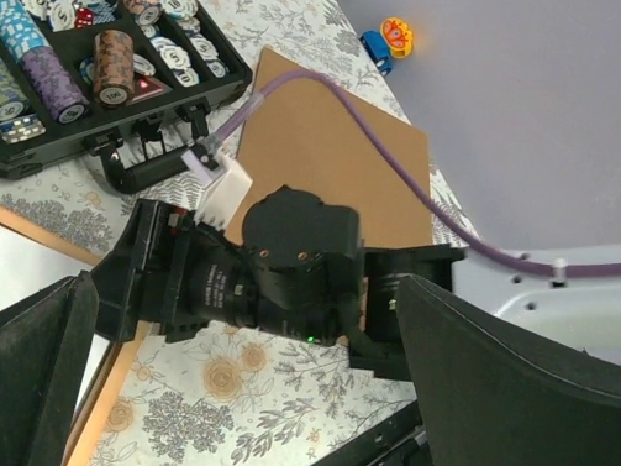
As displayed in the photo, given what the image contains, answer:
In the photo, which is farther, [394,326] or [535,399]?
[394,326]

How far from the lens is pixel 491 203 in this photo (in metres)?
0.893

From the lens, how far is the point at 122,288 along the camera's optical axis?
1.169 ft

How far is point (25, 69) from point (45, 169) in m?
0.097

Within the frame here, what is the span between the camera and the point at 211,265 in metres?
0.376

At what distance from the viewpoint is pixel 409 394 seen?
2.049 ft

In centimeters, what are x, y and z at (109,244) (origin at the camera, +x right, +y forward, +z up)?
(-19.9, 50.6, -1.1)

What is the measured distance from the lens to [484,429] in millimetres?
99

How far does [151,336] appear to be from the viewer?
19.25 inches

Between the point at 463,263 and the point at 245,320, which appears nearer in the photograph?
the point at 463,263

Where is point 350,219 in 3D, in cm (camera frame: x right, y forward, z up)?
(2.1, 30.8, 0.8)

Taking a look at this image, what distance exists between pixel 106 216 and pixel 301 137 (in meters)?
0.305

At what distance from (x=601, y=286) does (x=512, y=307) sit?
0.048 meters

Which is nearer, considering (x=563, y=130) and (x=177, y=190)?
(x=177, y=190)

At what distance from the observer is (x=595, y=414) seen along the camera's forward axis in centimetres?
6.8

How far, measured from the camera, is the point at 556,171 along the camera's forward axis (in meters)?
0.815

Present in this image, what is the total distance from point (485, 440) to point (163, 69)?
562 mm

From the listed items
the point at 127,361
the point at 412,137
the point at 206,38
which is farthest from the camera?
the point at 412,137

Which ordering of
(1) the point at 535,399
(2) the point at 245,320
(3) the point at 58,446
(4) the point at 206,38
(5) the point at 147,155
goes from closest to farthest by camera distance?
(1) the point at 535,399
(3) the point at 58,446
(2) the point at 245,320
(5) the point at 147,155
(4) the point at 206,38

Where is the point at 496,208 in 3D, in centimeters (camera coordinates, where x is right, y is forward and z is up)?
(29.7, 89.0, 4.1)

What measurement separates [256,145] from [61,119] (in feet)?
0.832

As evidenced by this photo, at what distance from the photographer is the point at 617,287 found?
31.3 centimetres

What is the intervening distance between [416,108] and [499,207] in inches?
8.68
